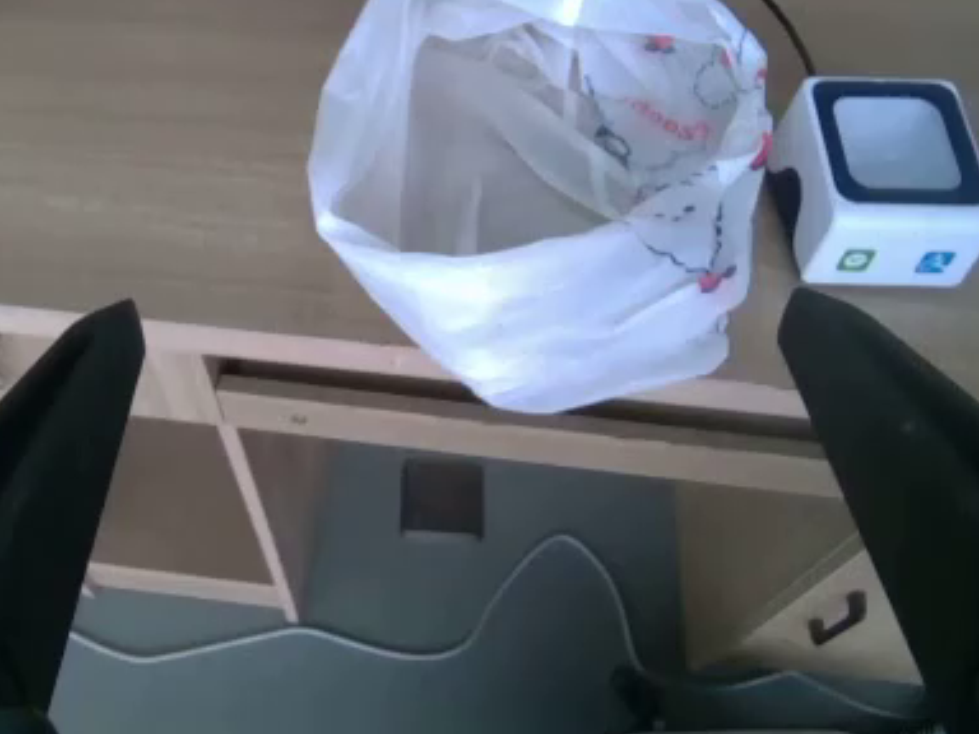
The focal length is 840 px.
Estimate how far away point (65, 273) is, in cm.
49.1
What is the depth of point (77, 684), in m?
1.057
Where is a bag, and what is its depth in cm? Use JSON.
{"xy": [546, 141], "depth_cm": 54.3}
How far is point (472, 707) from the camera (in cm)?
102.6
